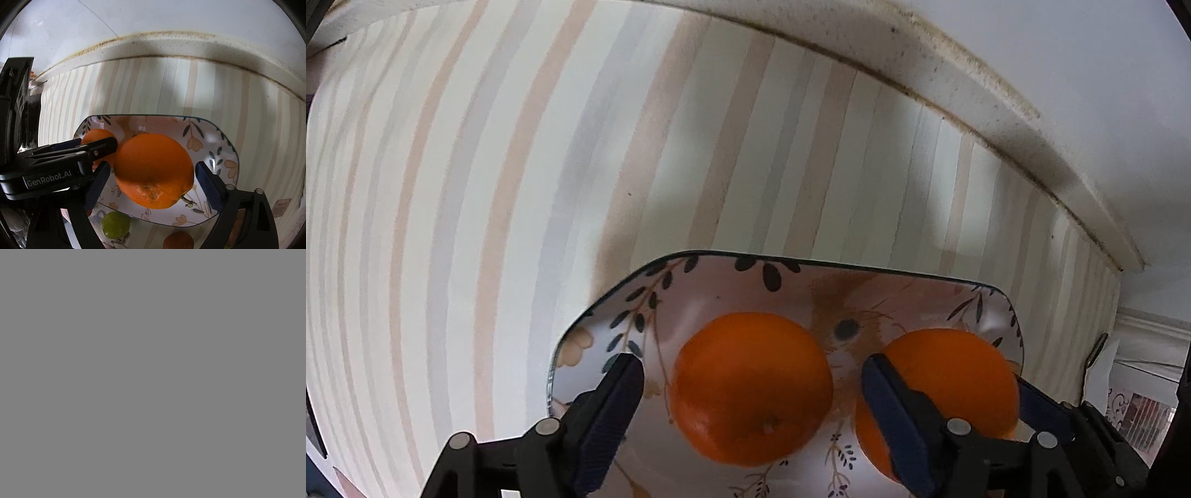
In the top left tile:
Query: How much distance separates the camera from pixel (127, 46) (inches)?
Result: 6.0 inches
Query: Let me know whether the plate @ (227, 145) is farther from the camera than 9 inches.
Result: No
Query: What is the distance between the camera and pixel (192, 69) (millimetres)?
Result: 153 millimetres
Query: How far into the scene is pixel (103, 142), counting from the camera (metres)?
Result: 0.116 metres
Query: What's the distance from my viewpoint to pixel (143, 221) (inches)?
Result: 6.9 inches
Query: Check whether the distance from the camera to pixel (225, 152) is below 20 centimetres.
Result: Yes
